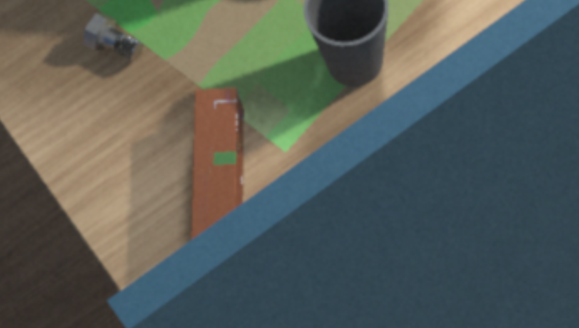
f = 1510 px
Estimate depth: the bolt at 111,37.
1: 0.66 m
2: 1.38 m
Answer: 2
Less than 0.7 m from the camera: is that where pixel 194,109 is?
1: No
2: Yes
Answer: 1
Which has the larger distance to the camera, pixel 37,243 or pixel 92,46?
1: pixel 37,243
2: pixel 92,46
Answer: 1
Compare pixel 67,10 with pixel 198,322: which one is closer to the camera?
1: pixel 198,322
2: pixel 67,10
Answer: 1
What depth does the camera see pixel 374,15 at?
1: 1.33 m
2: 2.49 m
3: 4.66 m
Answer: 1
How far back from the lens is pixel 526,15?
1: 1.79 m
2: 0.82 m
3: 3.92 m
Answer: 2
